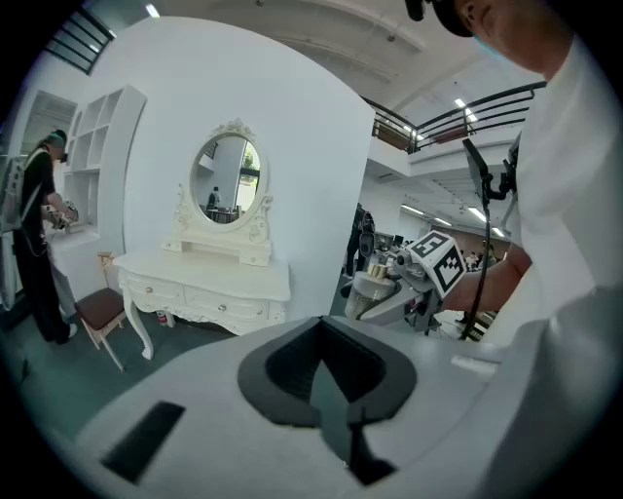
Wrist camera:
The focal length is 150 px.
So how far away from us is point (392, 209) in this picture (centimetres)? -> 340.0 cm
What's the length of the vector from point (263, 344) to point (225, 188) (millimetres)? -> 1074 mm
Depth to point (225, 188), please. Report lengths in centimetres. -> 86.0 cm
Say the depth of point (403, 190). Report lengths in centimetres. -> 323.6 cm
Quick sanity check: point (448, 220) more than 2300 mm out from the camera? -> yes
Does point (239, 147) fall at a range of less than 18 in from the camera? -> no
